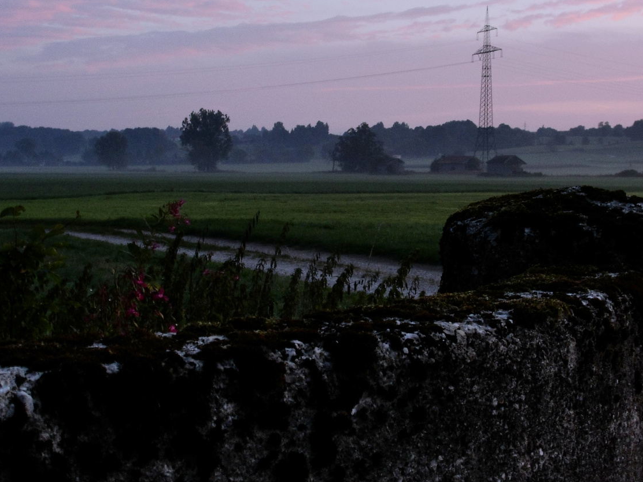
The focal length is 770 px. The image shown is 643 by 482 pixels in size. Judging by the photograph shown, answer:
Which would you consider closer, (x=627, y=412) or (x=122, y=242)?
(x=627, y=412)

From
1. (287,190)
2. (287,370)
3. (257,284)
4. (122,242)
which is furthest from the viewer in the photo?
(287,190)

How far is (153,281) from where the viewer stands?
227 inches

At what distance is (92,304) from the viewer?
6162 mm

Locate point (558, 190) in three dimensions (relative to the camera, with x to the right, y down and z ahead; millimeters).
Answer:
(1056, -225, 3419)

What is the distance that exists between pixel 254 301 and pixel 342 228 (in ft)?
71.3

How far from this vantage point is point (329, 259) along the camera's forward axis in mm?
7205

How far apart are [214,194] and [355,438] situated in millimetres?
64441

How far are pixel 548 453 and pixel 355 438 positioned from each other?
732 millimetres

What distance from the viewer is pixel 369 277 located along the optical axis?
13363mm

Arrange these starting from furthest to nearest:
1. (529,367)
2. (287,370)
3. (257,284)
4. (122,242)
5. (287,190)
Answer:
(287,190)
(122,242)
(257,284)
(529,367)
(287,370)

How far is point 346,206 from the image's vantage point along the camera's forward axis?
153ft

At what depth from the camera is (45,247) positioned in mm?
4208

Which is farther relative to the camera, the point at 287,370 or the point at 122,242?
the point at 122,242

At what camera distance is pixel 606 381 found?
2.48m

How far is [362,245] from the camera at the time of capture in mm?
22437

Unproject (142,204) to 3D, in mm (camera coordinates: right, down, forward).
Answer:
(-11148, -2290, 47896)

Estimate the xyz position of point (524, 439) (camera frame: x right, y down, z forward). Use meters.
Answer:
(0.55, 0.54, 2.12)

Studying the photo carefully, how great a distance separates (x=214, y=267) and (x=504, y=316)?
14290mm

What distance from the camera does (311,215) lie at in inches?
1467

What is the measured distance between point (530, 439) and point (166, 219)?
3.59 meters

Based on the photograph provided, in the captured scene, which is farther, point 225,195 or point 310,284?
point 225,195

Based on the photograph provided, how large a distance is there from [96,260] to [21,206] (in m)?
13.6
